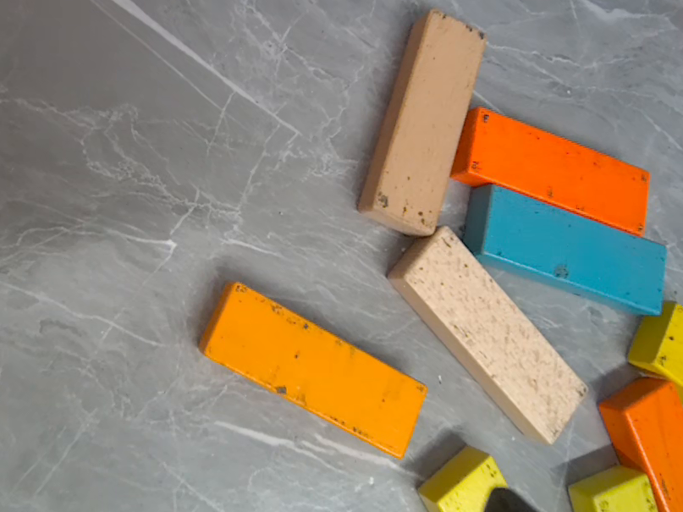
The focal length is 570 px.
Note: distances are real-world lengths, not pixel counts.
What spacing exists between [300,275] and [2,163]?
0.402ft

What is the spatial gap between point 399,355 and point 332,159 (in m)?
0.081

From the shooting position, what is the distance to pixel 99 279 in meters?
0.200

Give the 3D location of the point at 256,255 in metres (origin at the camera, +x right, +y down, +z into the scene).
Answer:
(-0.036, -0.001, 0.227)

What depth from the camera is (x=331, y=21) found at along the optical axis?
9.75 inches

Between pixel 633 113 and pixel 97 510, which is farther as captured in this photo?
pixel 633 113

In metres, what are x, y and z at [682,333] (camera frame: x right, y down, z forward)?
(0.141, 0.029, 0.291)

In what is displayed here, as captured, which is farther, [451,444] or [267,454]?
[451,444]

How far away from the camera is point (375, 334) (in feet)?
0.808

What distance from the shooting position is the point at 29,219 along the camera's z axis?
191 millimetres

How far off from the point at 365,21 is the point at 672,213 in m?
0.173

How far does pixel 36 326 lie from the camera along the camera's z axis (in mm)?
190

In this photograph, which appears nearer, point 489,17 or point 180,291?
point 180,291

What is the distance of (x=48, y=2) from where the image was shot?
19.7 centimetres

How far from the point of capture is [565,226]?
10.67 inches

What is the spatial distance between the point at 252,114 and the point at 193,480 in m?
0.135

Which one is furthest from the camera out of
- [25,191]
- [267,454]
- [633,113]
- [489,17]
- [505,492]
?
[633,113]

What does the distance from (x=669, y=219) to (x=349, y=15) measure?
0.180 m

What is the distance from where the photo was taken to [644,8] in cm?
31.9

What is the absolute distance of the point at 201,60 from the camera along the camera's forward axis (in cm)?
22.2

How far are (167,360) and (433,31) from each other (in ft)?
0.557

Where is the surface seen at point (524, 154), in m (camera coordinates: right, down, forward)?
(0.074, -0.042, 0.266)

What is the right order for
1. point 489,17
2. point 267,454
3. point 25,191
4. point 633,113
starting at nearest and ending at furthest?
point 25,191 → point 267,454 → point 489,17 → point 633,113
